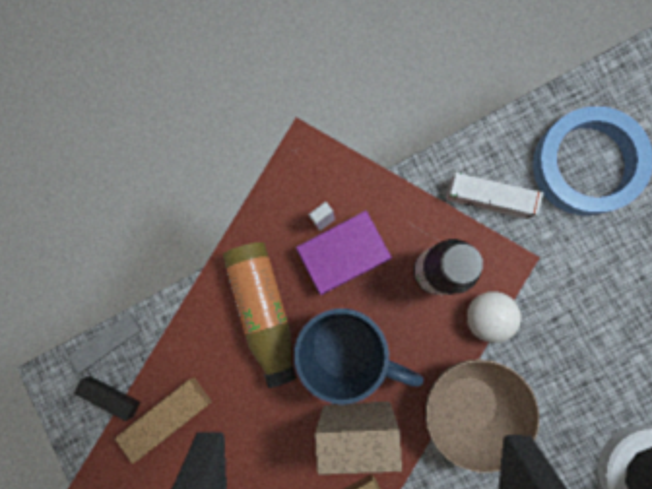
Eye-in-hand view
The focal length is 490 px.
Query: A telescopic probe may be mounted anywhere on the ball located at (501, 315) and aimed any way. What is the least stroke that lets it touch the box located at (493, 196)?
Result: 8.1 centimetres
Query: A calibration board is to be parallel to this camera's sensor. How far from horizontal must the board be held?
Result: 7°
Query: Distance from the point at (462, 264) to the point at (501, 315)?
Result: 10.0 centimetres
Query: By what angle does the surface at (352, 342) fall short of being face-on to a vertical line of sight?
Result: 0°
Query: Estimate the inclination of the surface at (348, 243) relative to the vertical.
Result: 90°
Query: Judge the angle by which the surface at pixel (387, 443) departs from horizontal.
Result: 0°
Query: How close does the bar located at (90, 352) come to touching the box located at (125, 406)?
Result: 0.8 centimetres
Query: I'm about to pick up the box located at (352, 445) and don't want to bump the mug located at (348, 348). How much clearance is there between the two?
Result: 1.7 centimetres
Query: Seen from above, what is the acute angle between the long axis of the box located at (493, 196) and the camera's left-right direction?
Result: 14°
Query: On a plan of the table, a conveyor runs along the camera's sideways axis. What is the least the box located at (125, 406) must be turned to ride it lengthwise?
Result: 25°
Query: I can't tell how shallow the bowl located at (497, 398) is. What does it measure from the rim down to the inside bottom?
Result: 5.0 centimetres
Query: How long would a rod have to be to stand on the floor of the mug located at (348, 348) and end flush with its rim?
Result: 7.8 centimetres
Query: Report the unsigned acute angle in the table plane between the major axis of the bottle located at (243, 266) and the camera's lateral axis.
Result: 73°
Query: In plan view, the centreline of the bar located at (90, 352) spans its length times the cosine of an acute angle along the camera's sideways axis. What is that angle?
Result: 35°
